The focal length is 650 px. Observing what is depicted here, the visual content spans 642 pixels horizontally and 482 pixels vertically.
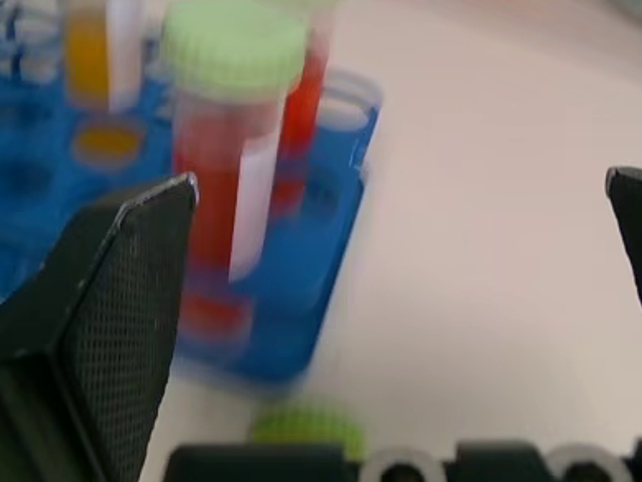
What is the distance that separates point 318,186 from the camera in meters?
0.227

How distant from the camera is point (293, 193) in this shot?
22.4 cm

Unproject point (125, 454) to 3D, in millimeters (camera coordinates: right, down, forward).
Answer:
(-22, 24, 77)

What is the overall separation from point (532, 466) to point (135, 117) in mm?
216

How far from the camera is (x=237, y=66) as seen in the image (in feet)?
0.467

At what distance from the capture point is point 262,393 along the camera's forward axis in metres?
0.216

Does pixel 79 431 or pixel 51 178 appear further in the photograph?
pixel 51 178

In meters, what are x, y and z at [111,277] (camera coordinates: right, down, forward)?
(-0.023, 0.004, 0.074)

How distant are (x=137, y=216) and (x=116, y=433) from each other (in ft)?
0.084

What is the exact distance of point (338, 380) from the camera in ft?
0.732

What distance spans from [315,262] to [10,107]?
0.417 ft

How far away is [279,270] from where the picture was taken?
0.197 meters

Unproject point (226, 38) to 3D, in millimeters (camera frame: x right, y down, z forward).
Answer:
(-21, -45, 144)

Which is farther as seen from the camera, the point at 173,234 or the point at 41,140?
the point at 41,140

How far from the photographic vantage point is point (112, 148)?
22.6 centimetres

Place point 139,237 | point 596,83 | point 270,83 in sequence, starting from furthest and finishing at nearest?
1. point 596,83
2. point 270,83
3. point 139,237

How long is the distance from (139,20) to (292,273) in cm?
10.5

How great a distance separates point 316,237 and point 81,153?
8.6 cm

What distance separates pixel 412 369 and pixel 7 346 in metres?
0.180

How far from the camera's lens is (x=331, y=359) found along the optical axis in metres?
0.229

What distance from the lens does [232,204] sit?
17.1 centimetres

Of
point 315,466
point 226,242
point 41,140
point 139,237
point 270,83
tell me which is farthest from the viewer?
point 41,140
